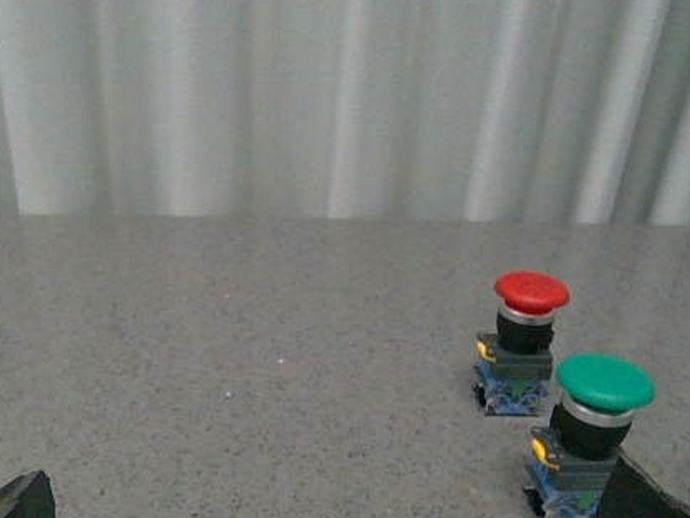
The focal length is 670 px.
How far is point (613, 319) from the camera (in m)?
0.49
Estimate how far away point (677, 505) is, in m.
0.09
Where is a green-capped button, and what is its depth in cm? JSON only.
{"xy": [607, 383], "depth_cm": 27.1}
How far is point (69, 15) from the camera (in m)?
0.61
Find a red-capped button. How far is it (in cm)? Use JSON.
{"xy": [528, 291], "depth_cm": 35.0}
